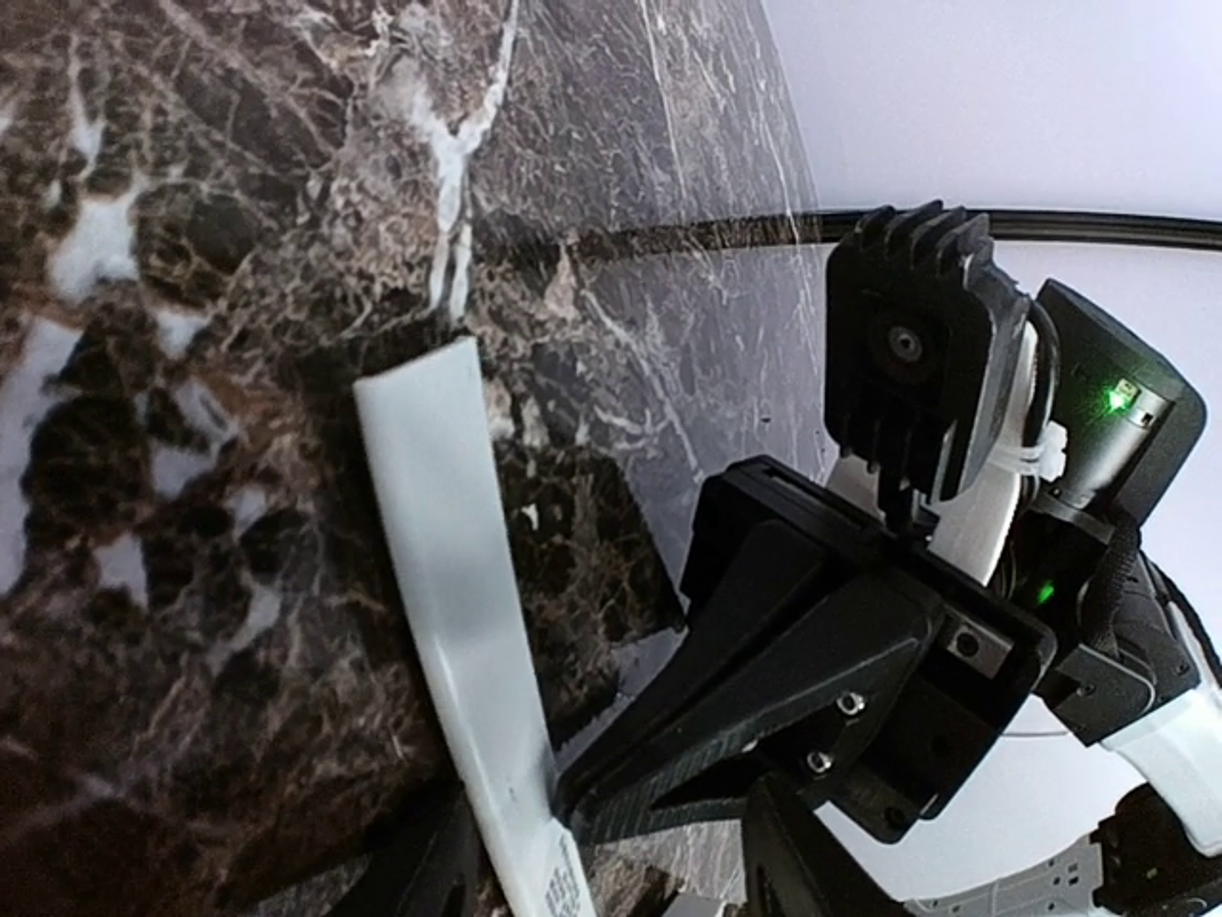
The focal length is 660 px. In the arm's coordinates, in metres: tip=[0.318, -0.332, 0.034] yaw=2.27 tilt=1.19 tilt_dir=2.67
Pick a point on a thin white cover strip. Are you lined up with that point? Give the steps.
Thin white cover strip: at (449, 554)
Going straight down, the gripper lands at: (508, 784)
Gap right in the image ≈ -0.011 m
Gap up in the image ≈ 0.042 m
Image right, in the arm's axes = (cos(yaw), sin(yaw)) = (cos(2.27), sin(2.27)) = (-0.644, 0.765)
Image up, in the arm's axes = (-sin(yaw), cos(yaw)) = (-0.765, -0.644)
Move = gap right · image right + gap up · image up = -0.011 · (-0.644, 0.765) + 0.042 · (-0.765, -0.644) = (-0.025, -0.035) m
New position = tip + move = (0.318, -0.332) + (-0.025, -0.035) = (0.293, -0.367) m
Length of the move = √((-0.025)² + (-0.035)²) = 0.043 m
Lined up (within 0.02 m)? 0.043 ≥ 0.02, so no
